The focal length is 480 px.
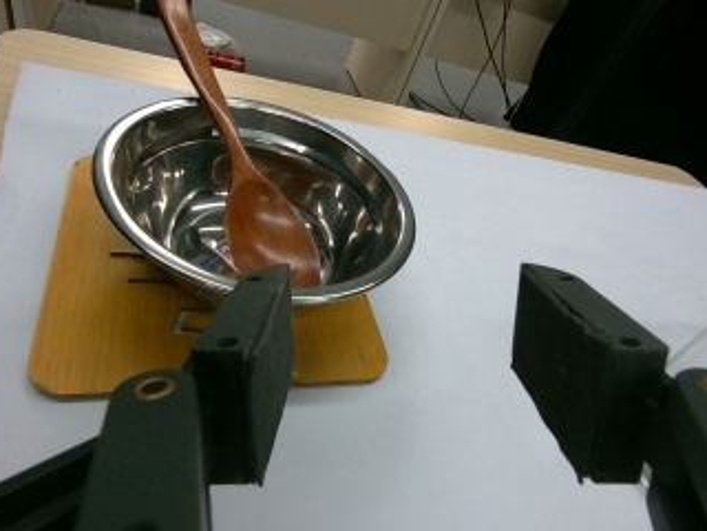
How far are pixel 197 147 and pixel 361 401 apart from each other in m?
0.146

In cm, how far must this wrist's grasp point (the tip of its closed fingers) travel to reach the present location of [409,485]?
10.7

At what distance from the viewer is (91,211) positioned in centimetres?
22.8

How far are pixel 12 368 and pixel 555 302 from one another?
18.0cm

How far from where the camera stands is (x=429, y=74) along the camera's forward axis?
2477 mm

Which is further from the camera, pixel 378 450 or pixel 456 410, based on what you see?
pixel 456 410

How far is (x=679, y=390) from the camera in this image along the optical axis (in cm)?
6.4

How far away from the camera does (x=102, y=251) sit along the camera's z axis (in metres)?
0.213

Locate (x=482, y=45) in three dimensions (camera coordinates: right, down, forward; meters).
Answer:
(0.468, -0.793, 1.709)

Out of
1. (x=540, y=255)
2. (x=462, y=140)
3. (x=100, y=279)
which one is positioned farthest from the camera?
(x=462, y=140)

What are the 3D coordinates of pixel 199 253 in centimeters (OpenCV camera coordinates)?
(-7.2, -0.6, 22.7)

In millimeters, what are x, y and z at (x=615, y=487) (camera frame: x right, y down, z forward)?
(121, 103, 216)

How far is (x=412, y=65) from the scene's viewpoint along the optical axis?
173.5 cm

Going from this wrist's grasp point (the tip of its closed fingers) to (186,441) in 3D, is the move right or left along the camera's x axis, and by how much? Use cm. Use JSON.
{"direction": "left", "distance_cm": 3.2}

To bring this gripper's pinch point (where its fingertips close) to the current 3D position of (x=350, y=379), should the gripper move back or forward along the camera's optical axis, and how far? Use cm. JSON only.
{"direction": "forward", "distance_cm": 9.5}

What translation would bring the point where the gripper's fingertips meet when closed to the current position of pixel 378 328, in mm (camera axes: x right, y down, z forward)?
(0, 24, 125)

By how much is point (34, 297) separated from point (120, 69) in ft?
0.806

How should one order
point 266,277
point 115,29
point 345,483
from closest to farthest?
point 266,277 → point 345,483 → point 115,29

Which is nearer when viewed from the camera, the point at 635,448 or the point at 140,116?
the point at 635,448

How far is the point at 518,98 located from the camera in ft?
6.438

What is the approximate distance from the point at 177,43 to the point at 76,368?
0.159 meters

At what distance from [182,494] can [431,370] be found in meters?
0.191

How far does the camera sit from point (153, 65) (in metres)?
0.392

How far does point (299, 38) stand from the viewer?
2370 millimetres

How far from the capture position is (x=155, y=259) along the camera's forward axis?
16.0 cm

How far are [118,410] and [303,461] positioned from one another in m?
0.130
